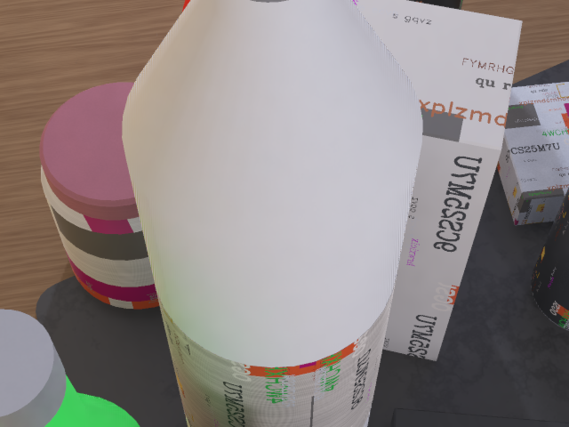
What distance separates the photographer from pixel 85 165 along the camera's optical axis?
0.443 metres

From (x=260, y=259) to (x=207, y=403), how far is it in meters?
0.127

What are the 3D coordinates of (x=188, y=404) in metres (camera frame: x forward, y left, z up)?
(0.410, 0.040, -0.079)

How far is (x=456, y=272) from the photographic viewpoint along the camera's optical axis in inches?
16.68

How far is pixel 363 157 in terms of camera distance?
262mm

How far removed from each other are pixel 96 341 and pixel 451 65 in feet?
0.794

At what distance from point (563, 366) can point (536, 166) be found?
10.8cm

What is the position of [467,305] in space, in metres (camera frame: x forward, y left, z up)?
(0.517, -0.096, -0.048)

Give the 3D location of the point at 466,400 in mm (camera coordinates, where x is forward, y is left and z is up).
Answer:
(488, -90, -93)

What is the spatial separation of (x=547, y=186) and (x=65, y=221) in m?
0.252

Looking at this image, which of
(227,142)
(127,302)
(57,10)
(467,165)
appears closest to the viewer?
(227,142)

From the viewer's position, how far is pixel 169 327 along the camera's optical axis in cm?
35.4

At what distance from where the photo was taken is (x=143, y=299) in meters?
0.501

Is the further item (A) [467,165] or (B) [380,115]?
(A) [467,165]

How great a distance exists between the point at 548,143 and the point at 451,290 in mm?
145

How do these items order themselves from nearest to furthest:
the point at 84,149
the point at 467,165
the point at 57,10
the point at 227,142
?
the point at 227,142 → the point at 467,165 → the point at 84,149 → the point at 57,10

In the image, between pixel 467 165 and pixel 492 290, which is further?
pixel 492 290

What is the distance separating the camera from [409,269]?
43.1 cm

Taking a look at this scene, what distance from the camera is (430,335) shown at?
0.478m

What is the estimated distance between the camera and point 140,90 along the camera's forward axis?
0.279 meters

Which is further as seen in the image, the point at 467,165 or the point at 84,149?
the point at 84,149

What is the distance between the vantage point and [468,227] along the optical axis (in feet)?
1.290
